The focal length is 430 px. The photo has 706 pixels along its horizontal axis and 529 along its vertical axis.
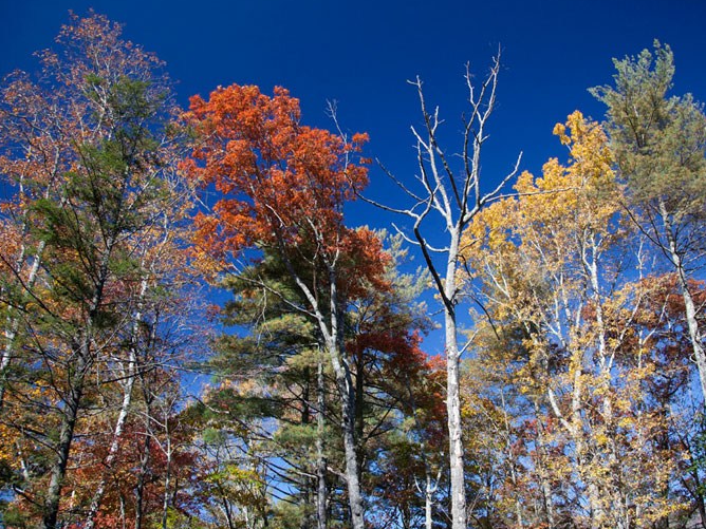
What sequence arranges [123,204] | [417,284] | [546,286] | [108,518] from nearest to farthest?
[123,204], [108,518], [546,286], [417,284]

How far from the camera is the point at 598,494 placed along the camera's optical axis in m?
9.04

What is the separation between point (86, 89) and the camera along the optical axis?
24.2 feet

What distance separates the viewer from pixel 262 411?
11.2 metres

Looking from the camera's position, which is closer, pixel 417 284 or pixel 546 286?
pixel 546 286

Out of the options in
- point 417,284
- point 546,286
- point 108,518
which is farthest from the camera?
point 417,284

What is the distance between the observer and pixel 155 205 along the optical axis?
733 centimetres

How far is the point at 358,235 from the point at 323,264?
4.35ft

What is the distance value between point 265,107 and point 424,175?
23.8 ft

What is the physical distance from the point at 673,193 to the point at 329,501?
13.8m

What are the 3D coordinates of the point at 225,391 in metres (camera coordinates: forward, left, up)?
(10.75, 3.14, -3.17)

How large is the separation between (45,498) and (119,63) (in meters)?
7.28

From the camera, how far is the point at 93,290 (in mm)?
6587

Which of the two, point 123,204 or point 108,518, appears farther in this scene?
point 108,518

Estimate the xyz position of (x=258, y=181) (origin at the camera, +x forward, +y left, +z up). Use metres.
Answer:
(11.43, 2.45, 2.18)

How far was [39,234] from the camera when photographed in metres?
6.01

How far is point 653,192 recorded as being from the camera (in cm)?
1099

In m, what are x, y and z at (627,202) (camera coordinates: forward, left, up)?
(11.53, -7.75, 1.75)

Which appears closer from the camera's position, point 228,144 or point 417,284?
point 228,144

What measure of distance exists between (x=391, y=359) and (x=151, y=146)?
9474 mm

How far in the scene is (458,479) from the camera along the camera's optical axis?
14.8 ft

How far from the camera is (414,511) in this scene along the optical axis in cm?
1721

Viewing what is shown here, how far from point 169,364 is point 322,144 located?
7183 millimetres
